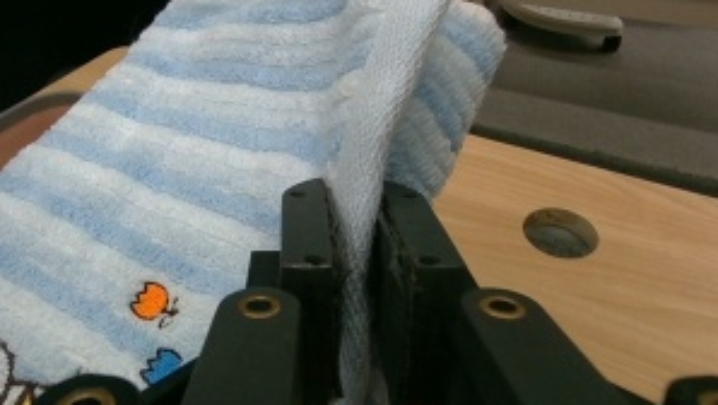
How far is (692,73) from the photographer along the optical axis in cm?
161.3

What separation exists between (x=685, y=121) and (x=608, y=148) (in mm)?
246

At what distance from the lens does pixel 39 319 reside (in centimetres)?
9.1

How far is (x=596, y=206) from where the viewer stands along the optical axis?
0.41 m

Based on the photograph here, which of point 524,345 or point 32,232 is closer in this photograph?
point 524,345

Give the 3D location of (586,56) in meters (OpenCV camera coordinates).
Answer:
(0.708, -0.458, 1.709)

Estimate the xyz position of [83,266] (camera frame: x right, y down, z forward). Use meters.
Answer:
(-0.056, 0.013, 0.101)

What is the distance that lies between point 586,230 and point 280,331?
0.36 meters

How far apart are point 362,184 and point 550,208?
0.34m

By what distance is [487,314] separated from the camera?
0.227ft

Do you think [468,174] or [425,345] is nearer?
[425,345]

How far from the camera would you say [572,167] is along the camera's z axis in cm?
43.7

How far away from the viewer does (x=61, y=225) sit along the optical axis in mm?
109

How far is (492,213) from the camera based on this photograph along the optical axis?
1.315 ft

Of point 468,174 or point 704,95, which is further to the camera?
point 704,95

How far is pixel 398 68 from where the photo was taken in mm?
98

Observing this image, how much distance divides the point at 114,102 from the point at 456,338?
125 millimetres

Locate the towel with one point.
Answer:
(275,143)
